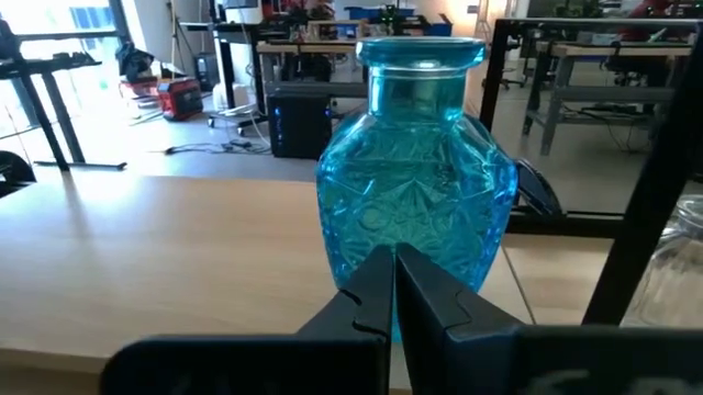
Depth comparison of the spot at pixel (x=159, y=59) and the spot at pixel (x=592, y=187): the farther is the spot at pixel (x=159, y=59).
The vector from the spot at pixel (x=592, y=187) to the spot at pixel (x=201, y=52) has a length of 4.83 m.
In camera coordinates, the spot at pixel (x=224, y=165) has a depth of 2.89 m.
Measured from the camera, the spot at pixel (x=672, y=339) is 0.03 m away.
Relative to the camera, the spot at pixel (x=201, y=52) sits at a depth of 4.82 m.
The distance from the camera to the spot at pixel (x=55, y=92) is 2.68 m.
The actual distance between the spot at pixel (x=672, y=339) and the spot at pixel (x=224, y=165) is close to 3.08 m.
